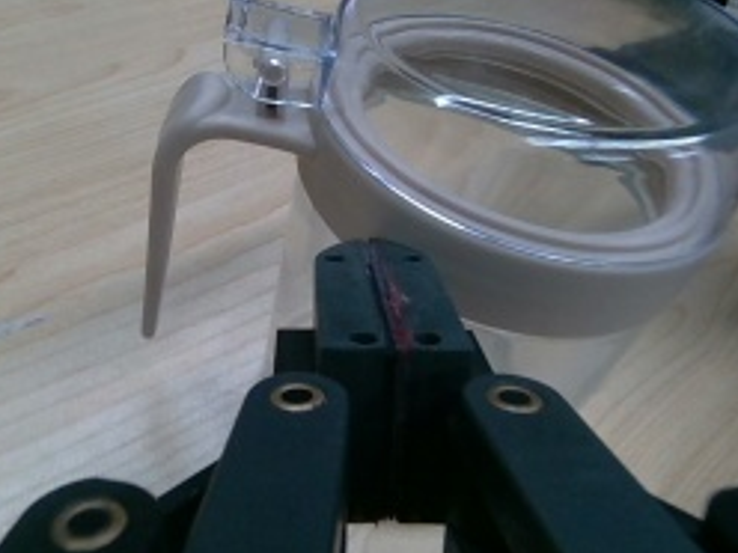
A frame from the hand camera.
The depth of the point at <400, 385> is 79 mm.
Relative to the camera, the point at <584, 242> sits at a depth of 101 mm.
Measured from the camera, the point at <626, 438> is 197 mm away.
